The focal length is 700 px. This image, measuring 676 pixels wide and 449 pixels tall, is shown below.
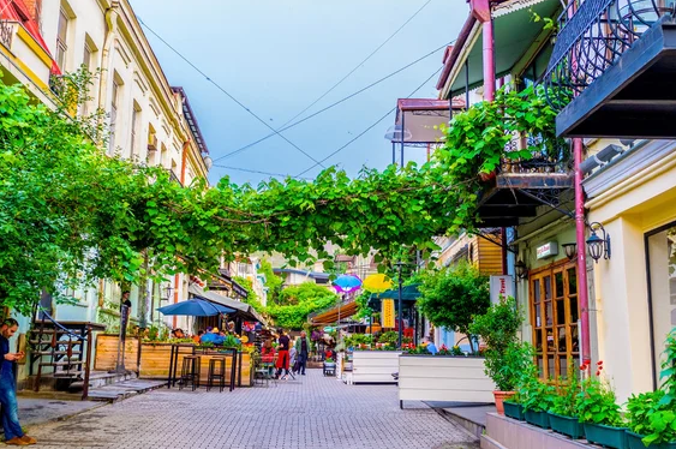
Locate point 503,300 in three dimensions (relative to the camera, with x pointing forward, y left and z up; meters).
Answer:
(11.98, -2.82, -1.30)

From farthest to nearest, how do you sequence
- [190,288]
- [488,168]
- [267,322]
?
[267,322] > [190,288] > [488,168]

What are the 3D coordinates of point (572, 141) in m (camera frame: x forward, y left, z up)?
(10.10, -3.35, 1.20)

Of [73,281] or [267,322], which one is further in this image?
[267,322]

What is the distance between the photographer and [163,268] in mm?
11161

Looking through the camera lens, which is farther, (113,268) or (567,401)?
(113,268)

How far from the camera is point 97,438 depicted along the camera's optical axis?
933 centimetres

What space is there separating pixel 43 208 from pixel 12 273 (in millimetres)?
757

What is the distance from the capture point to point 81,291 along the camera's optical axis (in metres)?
16.1

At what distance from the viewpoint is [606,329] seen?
932 cm

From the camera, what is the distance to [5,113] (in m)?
8.47

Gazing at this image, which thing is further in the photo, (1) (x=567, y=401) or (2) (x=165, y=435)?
(2) (x=165, y=435)

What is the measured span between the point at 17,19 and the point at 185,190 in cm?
407

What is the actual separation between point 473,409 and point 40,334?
26.7 feet

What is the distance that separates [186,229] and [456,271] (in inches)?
264

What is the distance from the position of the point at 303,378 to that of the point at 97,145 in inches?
644

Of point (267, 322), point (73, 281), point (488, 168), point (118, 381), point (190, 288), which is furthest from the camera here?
point (267, 322)

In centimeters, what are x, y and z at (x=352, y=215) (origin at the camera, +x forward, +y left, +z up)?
(1061, -22, 14)

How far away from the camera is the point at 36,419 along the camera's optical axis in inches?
416

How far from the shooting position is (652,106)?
615cm

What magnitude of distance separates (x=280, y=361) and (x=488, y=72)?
15793 mm

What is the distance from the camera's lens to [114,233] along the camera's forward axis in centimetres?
988

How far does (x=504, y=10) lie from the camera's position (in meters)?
11.2
